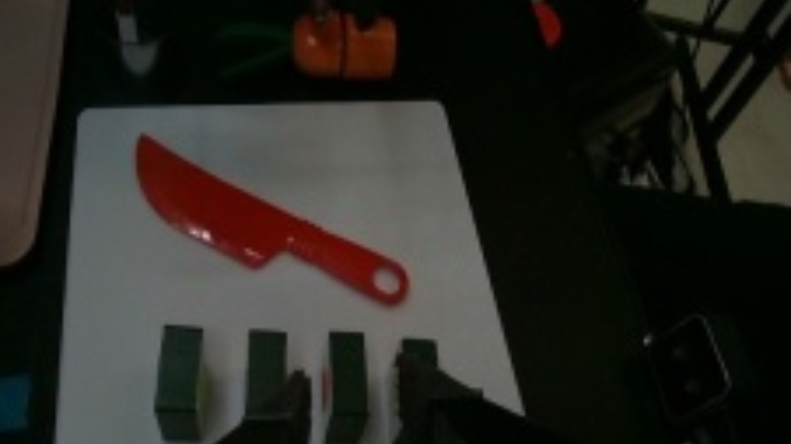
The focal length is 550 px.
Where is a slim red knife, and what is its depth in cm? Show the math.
Location: (190, 201)
Opposite edges: (138, 171), (397, 302)
Span in pixels = sqrt((397 - 138)^2 + (302 - 171)^2) = 290 px
Physical span: about 17.6 cm
Depth = focal length * physical span / span in pixels = 550 * 17.6 / 290 = 33.4 cm
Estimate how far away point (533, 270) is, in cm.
36.9
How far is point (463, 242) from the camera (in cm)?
36.8
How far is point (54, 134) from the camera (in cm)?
35.5
